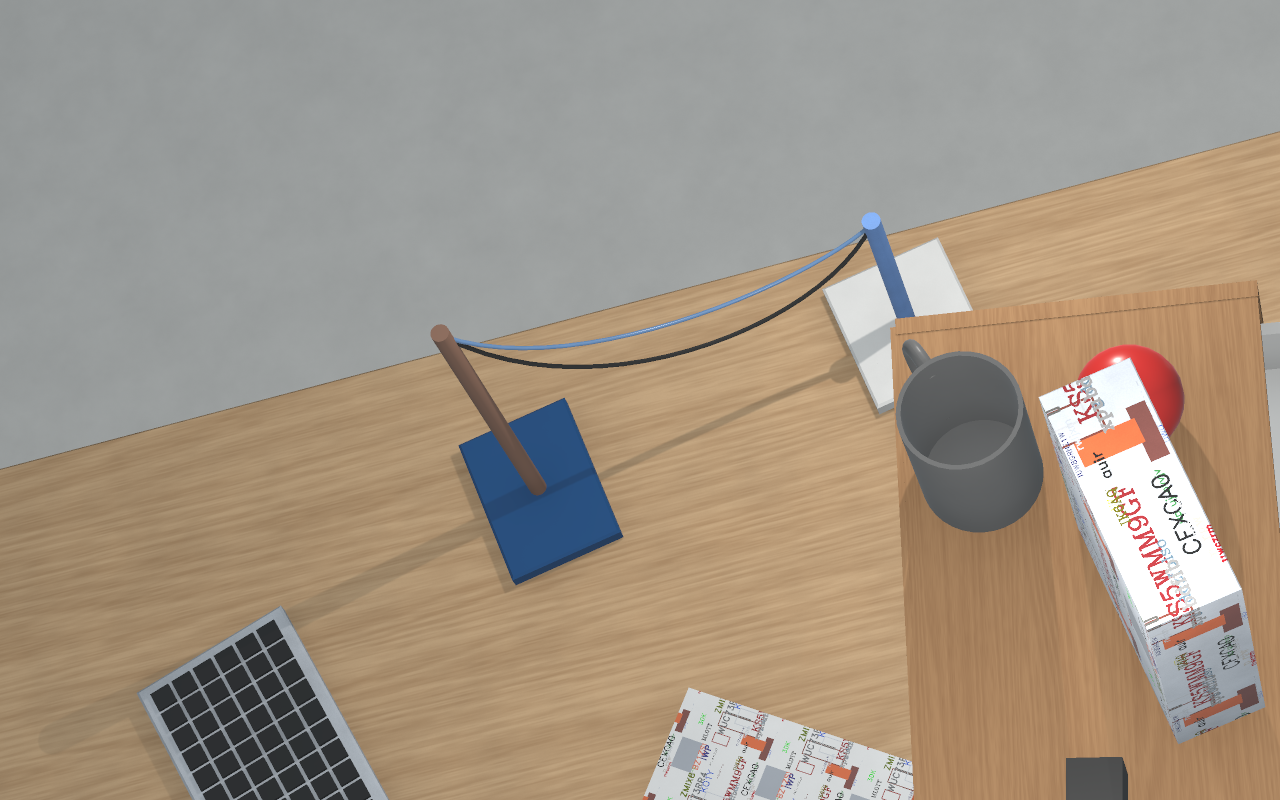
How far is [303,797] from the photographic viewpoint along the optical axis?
9.415ft

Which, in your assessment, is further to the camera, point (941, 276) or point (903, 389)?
point (941, 276)

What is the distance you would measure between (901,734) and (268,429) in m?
0.576

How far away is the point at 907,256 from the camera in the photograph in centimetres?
294.1

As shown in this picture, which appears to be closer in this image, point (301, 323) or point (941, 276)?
point (941, 276)

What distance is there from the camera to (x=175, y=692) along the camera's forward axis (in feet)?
9.611

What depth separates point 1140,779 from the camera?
230.5 cm

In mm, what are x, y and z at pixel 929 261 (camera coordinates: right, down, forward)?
(223, -107, 2936)

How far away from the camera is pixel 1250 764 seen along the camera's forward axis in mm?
2294

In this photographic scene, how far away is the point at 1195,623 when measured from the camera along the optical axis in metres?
2.139

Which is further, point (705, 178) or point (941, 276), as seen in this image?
point (705, 178)

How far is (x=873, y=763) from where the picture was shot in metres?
2.791

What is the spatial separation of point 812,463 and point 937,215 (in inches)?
31.02

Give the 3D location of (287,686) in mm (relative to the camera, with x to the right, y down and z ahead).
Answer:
(-270, 219, 2911)

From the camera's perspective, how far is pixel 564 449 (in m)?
2.939

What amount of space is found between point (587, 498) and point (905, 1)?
0.996m

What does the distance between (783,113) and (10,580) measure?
3.430 feet

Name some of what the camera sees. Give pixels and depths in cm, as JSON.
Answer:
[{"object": "mug", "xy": [968, 438], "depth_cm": 241.1}]
